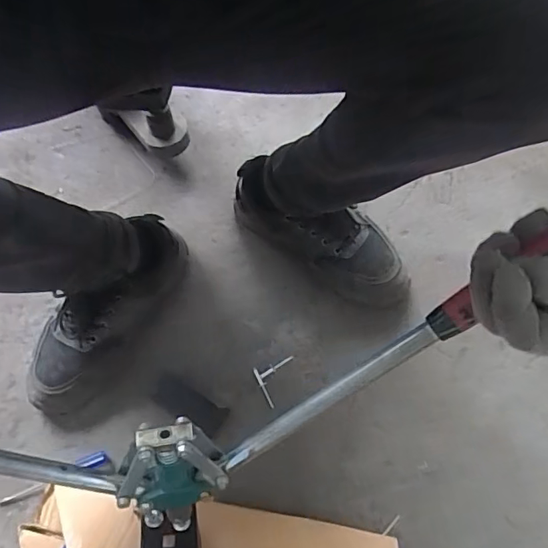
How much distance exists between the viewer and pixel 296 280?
65.0 centimetres

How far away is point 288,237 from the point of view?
653 mm

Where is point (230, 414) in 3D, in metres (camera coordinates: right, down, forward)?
(-0.050, 0.160, 0.573)

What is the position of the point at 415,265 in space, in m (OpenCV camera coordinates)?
(0.188, -0.012, 0.665)

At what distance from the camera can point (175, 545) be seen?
0.449m

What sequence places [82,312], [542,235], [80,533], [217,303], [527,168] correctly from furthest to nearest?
[527,168] → [217,303] → [82,312] → [80,533] → [542,235]

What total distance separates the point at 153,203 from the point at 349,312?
1.074ft

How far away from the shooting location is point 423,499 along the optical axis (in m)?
0.541

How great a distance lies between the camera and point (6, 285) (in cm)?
50.8

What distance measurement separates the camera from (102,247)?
0.516m

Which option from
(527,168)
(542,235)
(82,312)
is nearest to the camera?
(542,235)

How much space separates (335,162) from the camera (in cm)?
47.2

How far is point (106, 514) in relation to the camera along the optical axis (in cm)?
49.7

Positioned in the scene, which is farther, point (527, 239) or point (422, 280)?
point (422, 280)

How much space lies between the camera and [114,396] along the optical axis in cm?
56.7

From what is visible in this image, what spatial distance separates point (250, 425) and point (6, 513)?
0.914 ft

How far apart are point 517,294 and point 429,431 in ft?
1.058

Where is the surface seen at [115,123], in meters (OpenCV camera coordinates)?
(-0.243, -0.231, 0.771)

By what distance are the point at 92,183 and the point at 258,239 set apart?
281 mm

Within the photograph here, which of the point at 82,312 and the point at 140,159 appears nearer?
the point at 82,312

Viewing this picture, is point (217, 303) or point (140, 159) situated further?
point (140, 159)

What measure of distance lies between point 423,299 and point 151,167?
0.438 m

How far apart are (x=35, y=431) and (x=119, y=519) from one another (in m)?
0.165
